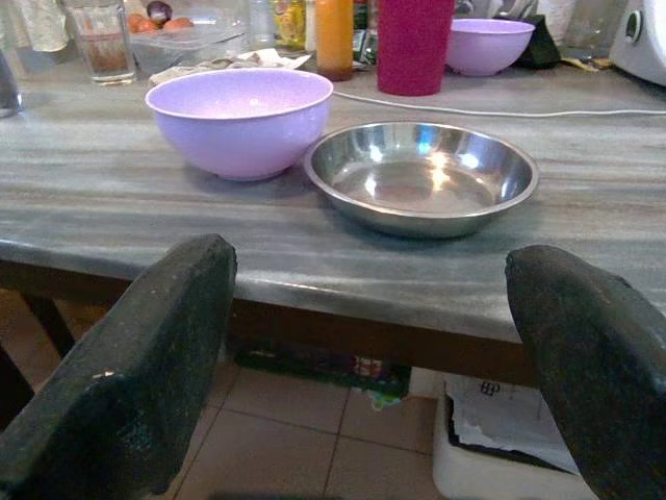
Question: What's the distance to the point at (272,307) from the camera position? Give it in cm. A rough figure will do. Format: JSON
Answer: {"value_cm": 24}

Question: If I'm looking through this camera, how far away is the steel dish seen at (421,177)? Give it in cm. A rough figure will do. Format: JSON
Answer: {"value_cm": 32}

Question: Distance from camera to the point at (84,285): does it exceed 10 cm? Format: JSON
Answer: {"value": true}

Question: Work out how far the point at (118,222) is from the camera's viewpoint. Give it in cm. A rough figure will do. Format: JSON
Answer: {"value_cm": 28}

